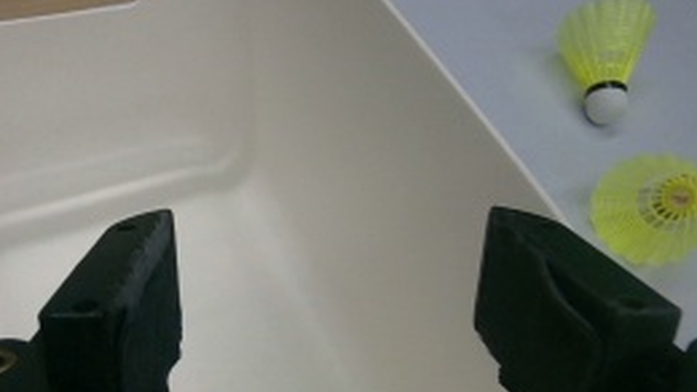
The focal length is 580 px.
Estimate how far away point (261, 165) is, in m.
0.32
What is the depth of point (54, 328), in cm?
7.4
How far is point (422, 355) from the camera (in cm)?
24.5
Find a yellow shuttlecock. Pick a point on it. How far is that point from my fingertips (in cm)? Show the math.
Where the fingertips would meet: pixel (315, 251), depth ≈ 10.8 cm
Yellow shuttlecock: pixel (655, 200), depth ≈ 35.4 cm
Forward = object depth − fingertip depth = 35.4 − 10.8 = 24.6 cm
Right of the fingertips ≈ 21.9 cm
Down from the fingertips ≈ -4.2 cm
Total distance = √(forward² + right² + down²) = √(24.6² + 21.9² + (-4.2)²) = 33.2 cm
